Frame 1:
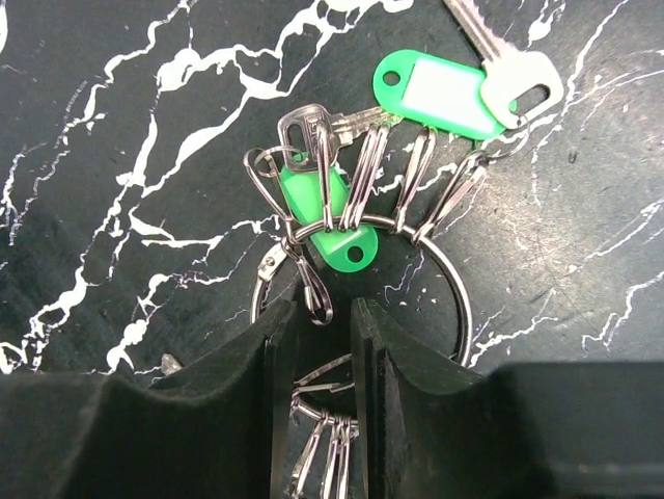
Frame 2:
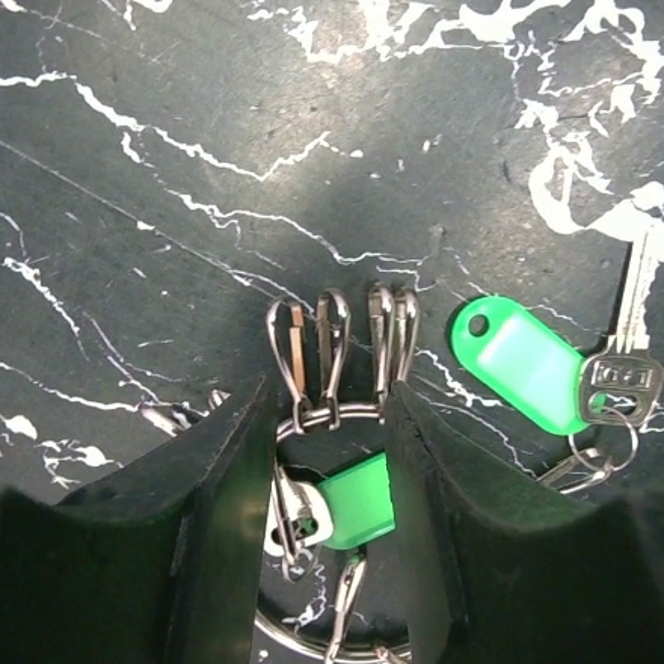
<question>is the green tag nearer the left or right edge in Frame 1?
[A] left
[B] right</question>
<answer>B</answer>
